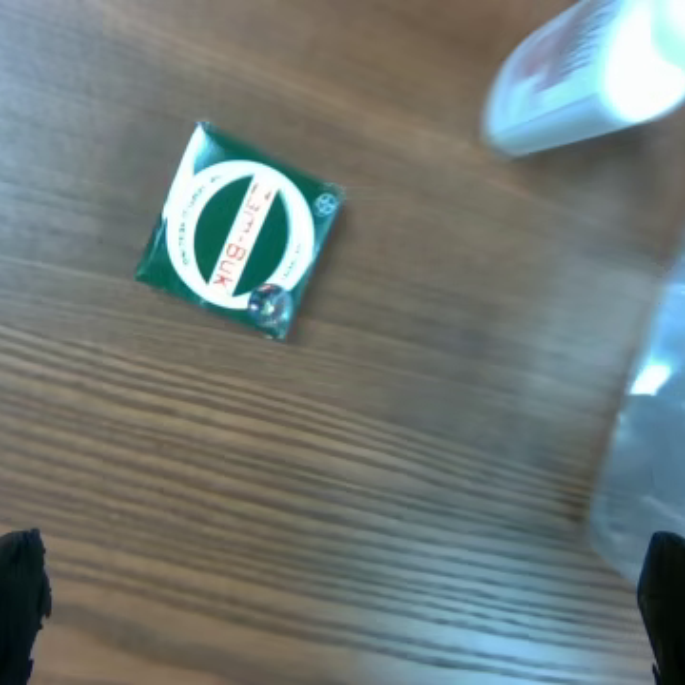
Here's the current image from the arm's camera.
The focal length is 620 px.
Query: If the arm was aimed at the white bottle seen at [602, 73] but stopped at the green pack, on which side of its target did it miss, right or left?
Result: left
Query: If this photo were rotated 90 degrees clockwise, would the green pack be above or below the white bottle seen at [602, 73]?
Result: above
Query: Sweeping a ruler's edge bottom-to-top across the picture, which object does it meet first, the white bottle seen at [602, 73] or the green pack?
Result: the green pack
